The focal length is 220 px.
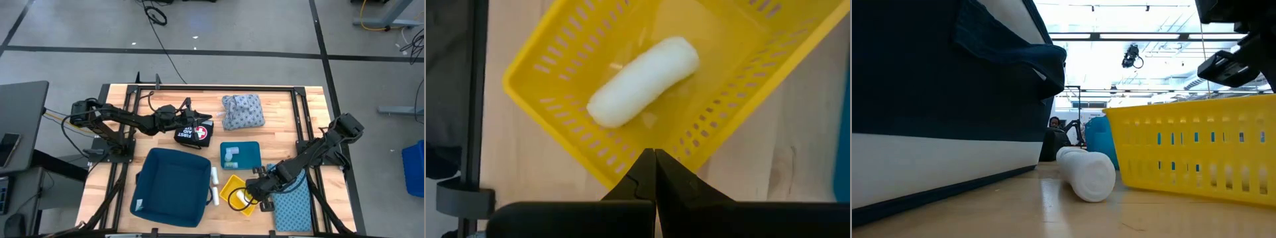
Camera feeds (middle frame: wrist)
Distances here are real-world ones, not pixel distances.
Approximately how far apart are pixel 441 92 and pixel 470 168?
0.247ft

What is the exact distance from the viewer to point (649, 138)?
0.539 ft

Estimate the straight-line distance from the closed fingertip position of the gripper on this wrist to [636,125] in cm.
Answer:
5.9

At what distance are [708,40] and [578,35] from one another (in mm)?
92

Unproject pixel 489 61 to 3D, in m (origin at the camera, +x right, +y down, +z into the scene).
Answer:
(-0.129, -0.052, 0.188)

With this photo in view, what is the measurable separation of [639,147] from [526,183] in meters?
0.11

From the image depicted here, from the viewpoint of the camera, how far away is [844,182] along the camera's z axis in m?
0.14

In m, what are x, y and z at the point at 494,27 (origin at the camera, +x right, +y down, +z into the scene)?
(-0.123, -0.082, 0.186)

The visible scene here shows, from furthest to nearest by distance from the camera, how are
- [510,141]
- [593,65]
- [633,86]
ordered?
[510,141] → [593,65] → [633,86]

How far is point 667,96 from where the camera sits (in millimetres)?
161

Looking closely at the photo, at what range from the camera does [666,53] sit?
5.44 inches

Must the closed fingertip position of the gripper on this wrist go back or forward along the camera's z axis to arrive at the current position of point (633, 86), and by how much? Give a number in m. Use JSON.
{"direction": "forward", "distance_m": 0.029}

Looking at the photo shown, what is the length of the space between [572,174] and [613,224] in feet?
0.52

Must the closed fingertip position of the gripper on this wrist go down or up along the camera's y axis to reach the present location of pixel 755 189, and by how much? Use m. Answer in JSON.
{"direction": "down", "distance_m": 0.033}

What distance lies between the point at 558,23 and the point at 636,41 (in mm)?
60

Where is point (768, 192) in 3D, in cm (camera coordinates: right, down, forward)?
(9.6, 5.2, 15.5)

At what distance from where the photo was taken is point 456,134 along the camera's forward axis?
0.657 ft

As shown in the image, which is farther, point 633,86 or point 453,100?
point 453,100

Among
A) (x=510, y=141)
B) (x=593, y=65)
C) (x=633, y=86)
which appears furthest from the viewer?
(x=510, y=141)

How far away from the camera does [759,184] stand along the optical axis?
0.15m

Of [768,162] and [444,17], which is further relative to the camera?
[444,17]

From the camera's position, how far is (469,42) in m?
0.19

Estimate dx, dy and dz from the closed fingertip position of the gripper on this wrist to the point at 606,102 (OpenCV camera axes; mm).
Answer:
(-30, -30, 30)

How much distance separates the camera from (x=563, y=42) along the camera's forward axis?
136mm

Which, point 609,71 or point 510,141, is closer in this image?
point 609,71

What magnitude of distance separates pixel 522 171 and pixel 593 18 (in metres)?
0.14

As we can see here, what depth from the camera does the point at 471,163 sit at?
7.83 inches
